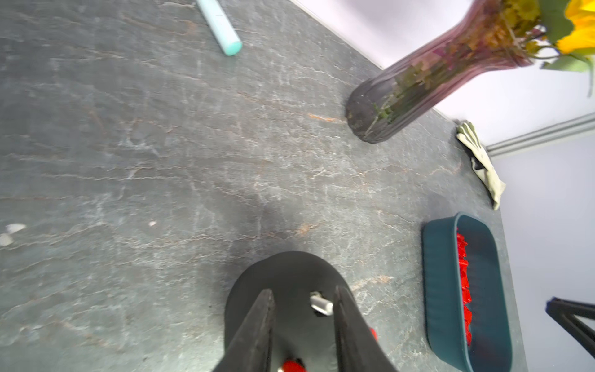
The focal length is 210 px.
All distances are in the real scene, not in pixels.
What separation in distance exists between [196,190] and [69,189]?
0.323 feet

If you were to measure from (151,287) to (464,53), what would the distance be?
400mm

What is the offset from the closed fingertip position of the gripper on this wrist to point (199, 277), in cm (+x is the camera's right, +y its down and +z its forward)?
(-10.2, 3.9, 11.7)

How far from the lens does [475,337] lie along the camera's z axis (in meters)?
0.400

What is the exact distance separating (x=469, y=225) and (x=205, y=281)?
490mm

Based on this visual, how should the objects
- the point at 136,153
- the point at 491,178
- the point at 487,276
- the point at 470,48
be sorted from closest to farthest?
the point at 136,153, the point at 470,48, the point at 487,276, the point at 491,178

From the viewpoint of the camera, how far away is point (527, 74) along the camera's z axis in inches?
19.03

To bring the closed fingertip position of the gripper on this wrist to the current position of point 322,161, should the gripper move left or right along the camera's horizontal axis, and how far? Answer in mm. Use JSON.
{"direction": "right", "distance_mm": 35}

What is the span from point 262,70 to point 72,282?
0.969 feet

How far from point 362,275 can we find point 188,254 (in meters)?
0.240

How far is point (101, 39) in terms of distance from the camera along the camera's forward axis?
21.3 cm

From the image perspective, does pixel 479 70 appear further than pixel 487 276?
No

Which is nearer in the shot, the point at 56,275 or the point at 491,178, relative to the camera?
the point at 56,275

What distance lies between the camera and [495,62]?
22.3 centimetres

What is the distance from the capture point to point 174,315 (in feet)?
0.643

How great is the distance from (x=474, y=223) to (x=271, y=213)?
1.360 feet

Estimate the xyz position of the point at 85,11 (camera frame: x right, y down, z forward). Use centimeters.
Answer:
(-21.8, -16.3, 21.1)

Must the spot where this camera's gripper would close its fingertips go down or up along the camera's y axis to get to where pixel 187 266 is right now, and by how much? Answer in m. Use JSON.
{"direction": "down", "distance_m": 0.027}

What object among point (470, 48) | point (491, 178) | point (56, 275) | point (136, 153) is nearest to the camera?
point (56, 275)

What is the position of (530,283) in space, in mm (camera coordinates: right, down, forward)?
(630, 256, 572)

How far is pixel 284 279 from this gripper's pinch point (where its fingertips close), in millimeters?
70

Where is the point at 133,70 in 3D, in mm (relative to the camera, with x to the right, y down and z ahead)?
(-177, -112, 222)

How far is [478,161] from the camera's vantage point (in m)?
0.597

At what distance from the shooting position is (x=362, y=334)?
0.067 m

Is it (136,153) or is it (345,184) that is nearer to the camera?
(136,153)

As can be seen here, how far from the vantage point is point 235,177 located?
25.2 cm

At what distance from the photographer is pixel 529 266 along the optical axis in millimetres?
585
